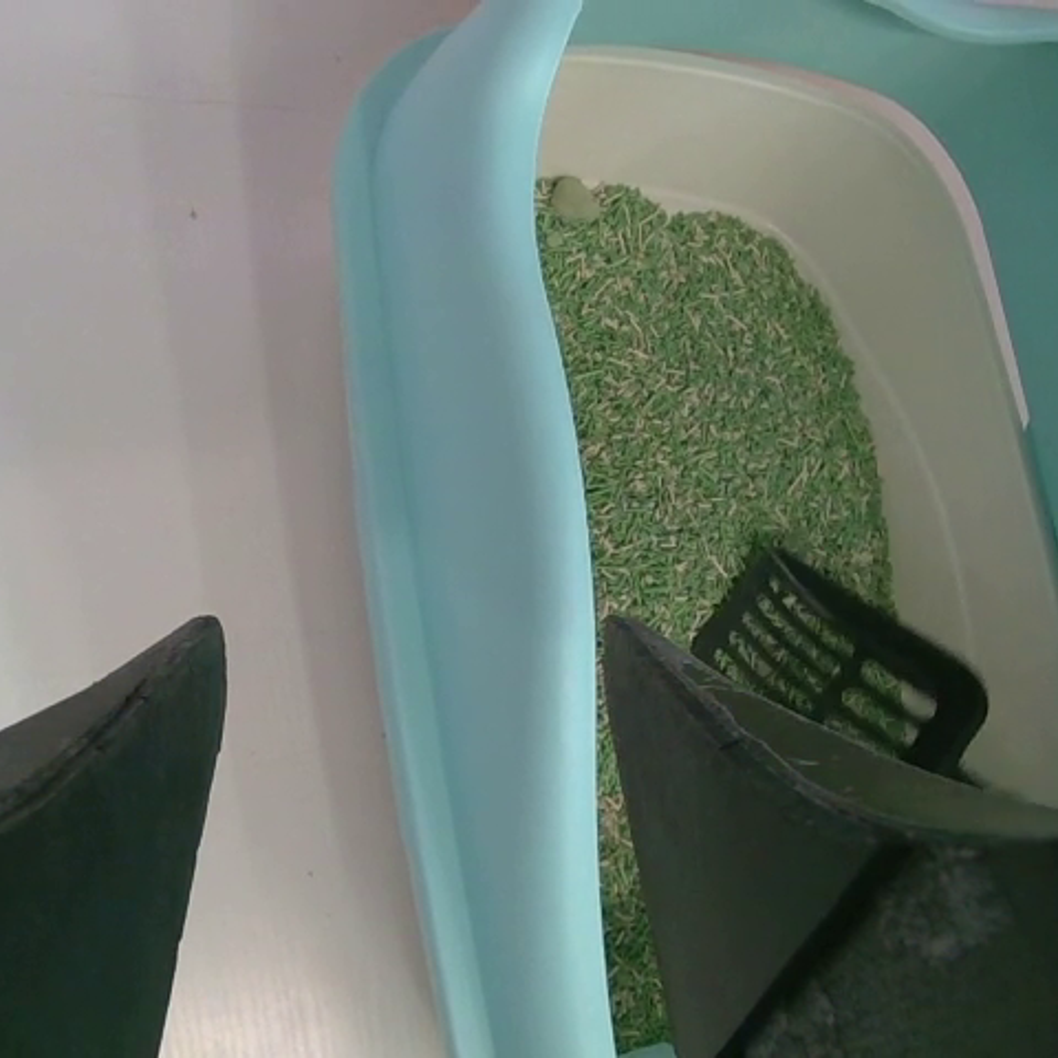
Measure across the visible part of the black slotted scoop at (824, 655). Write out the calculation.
Real size ≈ 13.8 cm
Opposite edges: (728, 595), (965, 744)
Apparent size = √((965 − 728)² + (744 − 595)²) = 280 px
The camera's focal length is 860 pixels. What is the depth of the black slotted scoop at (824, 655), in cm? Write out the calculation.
Depth = focal length × real size ÷ apparent size = 860 × 13.8 ÷ 280 = 42.4 cm
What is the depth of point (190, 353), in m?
0.360
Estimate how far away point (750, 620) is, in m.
0.405
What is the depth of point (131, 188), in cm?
36.4
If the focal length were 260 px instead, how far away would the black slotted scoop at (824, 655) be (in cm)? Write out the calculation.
Depth = focal length × real size ÷ apparent size = 260 × 13.8 ÷ 280 = 12.8 cm
